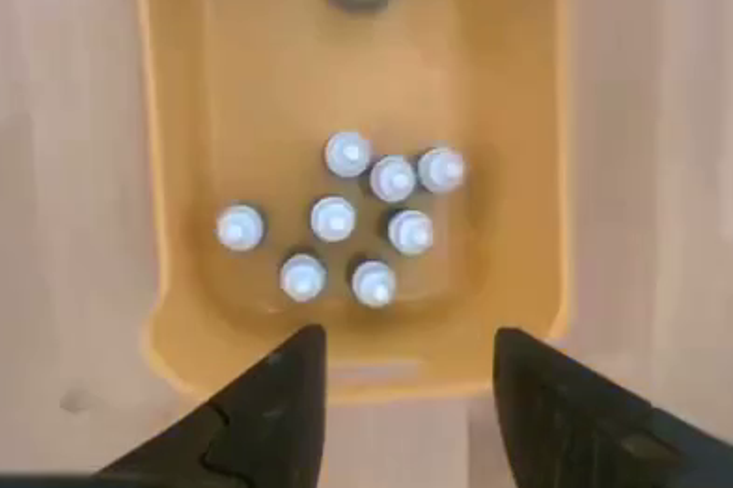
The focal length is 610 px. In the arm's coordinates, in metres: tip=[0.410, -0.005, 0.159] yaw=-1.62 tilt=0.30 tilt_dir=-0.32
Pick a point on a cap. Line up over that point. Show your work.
Cap: pixel (303, 272)
Where the gripper would land: (354, 283)
Offset right in the image ~ -0.021 m
Offset up in the image ~ 0.005 m
Image right, in the arm's axes = (cos(yaw), sin(yaw)) = (cos(-1.62), sin(-1.62)) = (-0.049, -0.999)
Image up, in the arm's axes = (-sin(yaw), cos(yaw)) = (0.999, -0.049)
Move = offset right * image right + offset up * image up = -0.021 * (-0.049, -0.999) + 0.005 * (0.999, -0.049) = (0.006, 0.021) m
Target = tip + move = (0.410, -0.005) + (0.006, 0.021) = (0.416, 0.016) m
Distance to move = sqrt(0.006**2 + 0.021**2) = 0.022 m
Lined up before the move (within 0.02 m)? 0.022 >= 0.02, so no
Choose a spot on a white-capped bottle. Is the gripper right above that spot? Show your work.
White-capped bottle: pixel (239, 220)
Where the gripper would land: (354, 283)
Offset right in the image ~ -0.046 m
Offset up in the image ~ 0.026 m
Image right, in the arm's axes = (cos(yaw), sin(yaw)) = (cos(-1.62), sin(-1.62)) = (-0.049, -0.999)
Image up, in the arm's axes = (-sin(yaw), cos(yaw)) = (0.999, -0.049)
Move = offset right * image right + offset up * image up = -0.046 * (-0.049, -0.999) + 0.026 * (0.999, -0.049) = (0.028, 0.045) m
Target = tip + move = (0.410, -0.005) + (0.028, 0.045) = (0.438, 0.040) m
Distance to move = sqrt(0.028**2 + 0.045**2) = 0.053 m
Lined up (within 0.02 m)? 0.053 >= 0.02, so no
